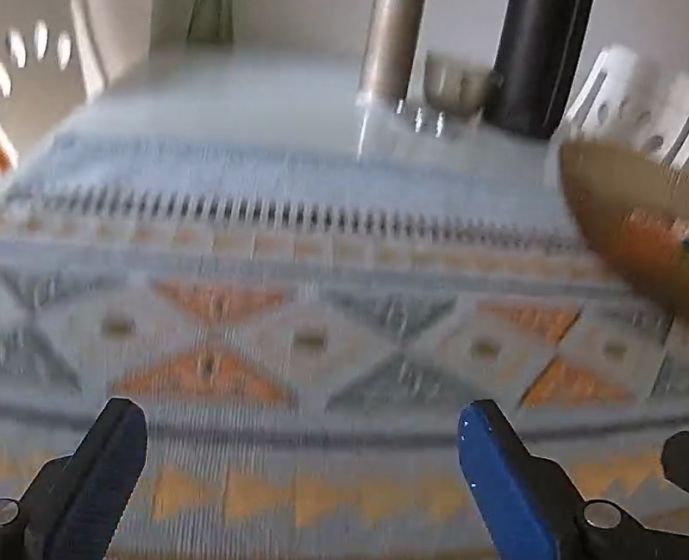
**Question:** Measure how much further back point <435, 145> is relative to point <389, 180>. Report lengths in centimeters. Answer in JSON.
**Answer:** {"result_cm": 12.5}

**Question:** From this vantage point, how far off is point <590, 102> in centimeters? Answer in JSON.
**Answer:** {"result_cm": 99.1}

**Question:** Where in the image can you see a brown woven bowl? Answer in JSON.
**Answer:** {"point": [631, 257]}

